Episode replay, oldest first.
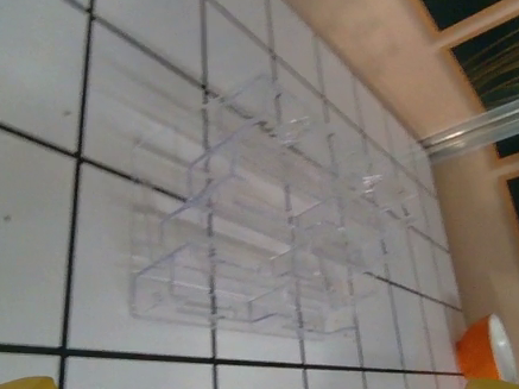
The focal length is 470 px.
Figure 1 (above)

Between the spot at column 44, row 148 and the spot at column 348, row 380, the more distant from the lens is the spot at column 348, row 380.
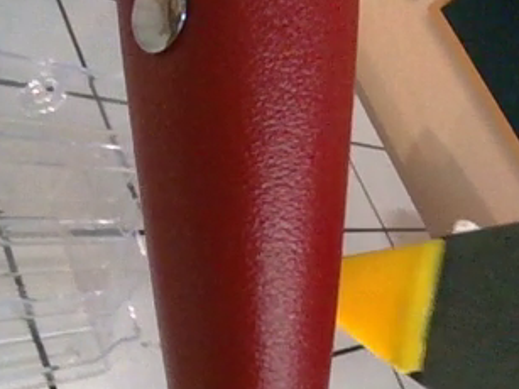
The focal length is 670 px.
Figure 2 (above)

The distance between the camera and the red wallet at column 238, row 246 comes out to 2.3 inches.
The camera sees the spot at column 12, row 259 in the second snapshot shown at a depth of 12.5 inches.
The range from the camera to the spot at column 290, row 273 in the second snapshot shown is 2.4 inches.
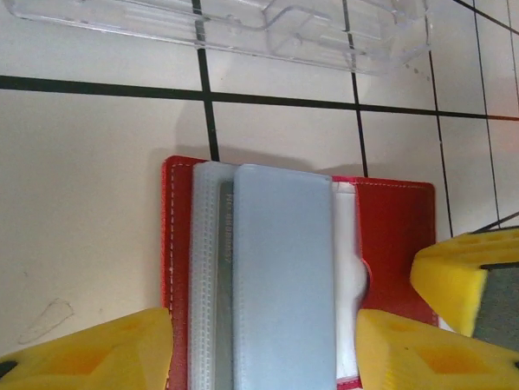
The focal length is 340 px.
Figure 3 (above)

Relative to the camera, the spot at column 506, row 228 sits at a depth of 7.2 inches.
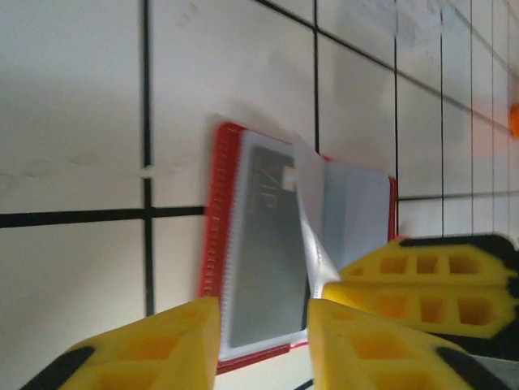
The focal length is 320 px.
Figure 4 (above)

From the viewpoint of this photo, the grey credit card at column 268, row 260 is 6.0 inches away.
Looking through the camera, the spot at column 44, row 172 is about 3.8 inches away.
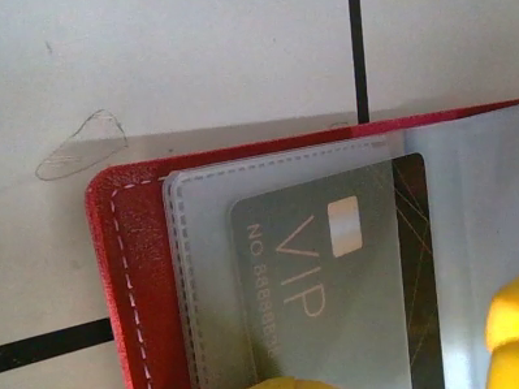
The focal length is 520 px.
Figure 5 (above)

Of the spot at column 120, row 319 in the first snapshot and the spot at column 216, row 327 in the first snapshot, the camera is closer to the spot at column 120, row 319 in the first snapshot.
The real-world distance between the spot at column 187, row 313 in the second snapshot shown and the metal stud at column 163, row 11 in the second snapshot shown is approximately 1.1 inches.
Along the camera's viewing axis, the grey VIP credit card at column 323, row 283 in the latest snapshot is 3.9 inches out.
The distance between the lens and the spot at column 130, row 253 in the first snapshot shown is 9.9 inches.
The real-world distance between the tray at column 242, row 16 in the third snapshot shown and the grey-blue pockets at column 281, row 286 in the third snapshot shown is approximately 4.6 inches.
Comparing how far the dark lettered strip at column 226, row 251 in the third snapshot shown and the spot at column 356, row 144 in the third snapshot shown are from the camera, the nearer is the dark lettered strip at column 226, row 251 in the third snapshot shown.
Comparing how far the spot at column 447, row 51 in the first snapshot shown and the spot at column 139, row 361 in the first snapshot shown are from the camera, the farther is the spot at column 447, row 51 in the first snapshot shown.
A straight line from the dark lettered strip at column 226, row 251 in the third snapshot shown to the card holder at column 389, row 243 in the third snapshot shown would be 3.8 inches long.
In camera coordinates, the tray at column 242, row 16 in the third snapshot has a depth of 6.0 inches.
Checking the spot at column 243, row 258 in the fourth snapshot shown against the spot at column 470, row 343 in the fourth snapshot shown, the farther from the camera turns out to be the spot at column 243, row 258 in the fourth snapshot shown.
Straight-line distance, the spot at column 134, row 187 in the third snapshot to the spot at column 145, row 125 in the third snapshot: 0.9 inches.
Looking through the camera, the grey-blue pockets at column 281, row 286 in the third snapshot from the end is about 5.4 inches away.
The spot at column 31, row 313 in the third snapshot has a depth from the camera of 3.8 inches.
